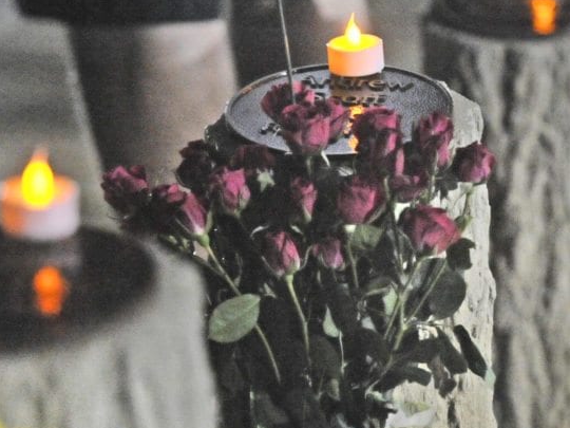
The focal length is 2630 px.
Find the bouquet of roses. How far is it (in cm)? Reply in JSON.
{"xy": [329, 316], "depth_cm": 150.0}
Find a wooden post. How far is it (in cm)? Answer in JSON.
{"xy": [563, 238], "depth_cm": 195.9}
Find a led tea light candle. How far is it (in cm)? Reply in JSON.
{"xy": [38, 203], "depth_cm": 136.0}
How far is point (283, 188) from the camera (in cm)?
148.4
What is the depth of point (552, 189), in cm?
193.9
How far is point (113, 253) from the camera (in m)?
1.366
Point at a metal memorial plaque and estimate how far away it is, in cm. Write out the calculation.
Position in the image: (345, 92)
Endpoints: (225, 113), (447, 90)
Apparent span = sqrt((447 - 225)^2 + (113 - 90)^2) = 223 px
True span: about 13.7 cm
Distance from the camera = focal length * true span / apparent span = 2630 * 13.7 / 223 = 161.6 cm
